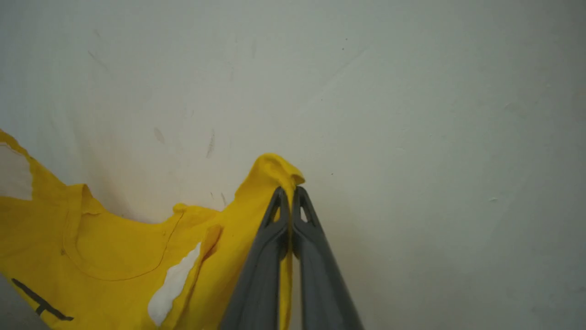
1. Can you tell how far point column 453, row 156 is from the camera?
13.2 centimetres
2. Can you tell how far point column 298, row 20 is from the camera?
14.1 centimetres
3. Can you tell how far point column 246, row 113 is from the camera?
16.6 centimetres
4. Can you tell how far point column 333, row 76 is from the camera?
13.9 centimetres
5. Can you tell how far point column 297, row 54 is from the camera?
14.2 centimetres
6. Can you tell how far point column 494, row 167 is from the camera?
12.6 centimetres
